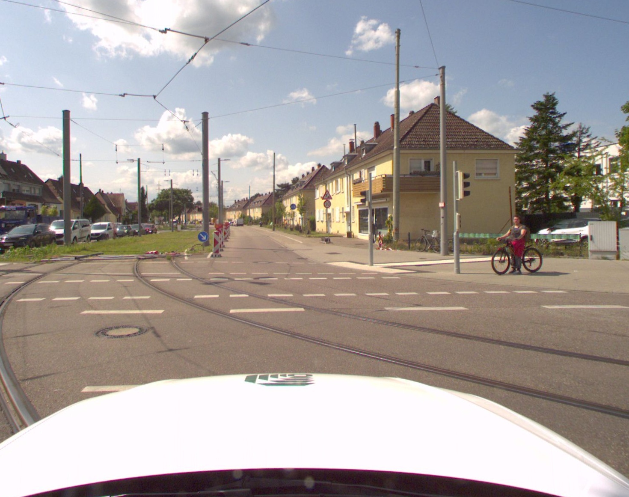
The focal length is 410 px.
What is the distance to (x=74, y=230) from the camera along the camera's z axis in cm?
2871

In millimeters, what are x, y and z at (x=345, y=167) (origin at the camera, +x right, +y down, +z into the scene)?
(2950, -8156, 42036)

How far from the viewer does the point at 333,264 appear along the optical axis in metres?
16.8

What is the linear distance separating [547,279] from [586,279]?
918mm

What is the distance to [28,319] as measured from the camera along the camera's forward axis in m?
6.22

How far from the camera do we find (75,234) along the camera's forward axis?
94.7 ft

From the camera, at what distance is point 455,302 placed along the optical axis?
8287mm

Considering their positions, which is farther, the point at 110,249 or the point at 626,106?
the point at 110,249

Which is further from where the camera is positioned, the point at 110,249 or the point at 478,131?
the point at 478,131

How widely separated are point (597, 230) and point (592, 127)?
3487 cm

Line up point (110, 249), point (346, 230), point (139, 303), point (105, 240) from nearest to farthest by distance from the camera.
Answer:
point (139, 303) < point (110, 249) < point (105, 240) < point (346, 230)

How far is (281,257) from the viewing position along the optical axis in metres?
19.8

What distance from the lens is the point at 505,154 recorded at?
29738 mm

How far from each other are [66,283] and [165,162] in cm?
1674

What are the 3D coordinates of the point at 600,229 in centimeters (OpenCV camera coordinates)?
(1040, -76, 1642)

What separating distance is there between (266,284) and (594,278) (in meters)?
8.82

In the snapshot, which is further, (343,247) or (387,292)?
(343,247)

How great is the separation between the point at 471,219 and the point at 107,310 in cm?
2687

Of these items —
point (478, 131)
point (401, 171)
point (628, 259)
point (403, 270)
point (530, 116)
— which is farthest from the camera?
point (530, 116)

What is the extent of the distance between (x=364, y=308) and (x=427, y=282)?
173 inches

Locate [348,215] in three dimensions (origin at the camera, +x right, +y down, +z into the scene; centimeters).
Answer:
(308, -319, 4016)

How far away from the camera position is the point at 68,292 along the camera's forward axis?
8931 mm

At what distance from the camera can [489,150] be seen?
29.3m
